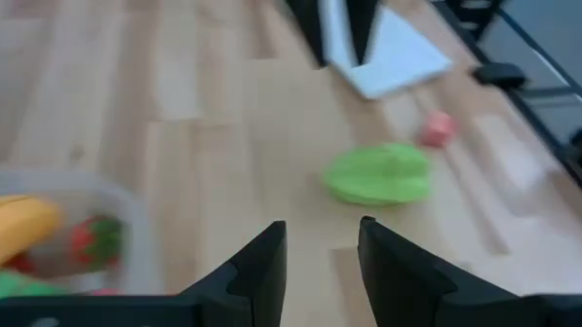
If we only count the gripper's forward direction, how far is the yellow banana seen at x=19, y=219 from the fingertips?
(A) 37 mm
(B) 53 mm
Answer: B
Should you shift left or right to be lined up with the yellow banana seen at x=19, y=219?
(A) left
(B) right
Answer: A
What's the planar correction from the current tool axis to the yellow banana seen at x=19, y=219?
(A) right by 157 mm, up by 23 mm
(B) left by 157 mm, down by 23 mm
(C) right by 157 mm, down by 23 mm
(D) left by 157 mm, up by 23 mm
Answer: B
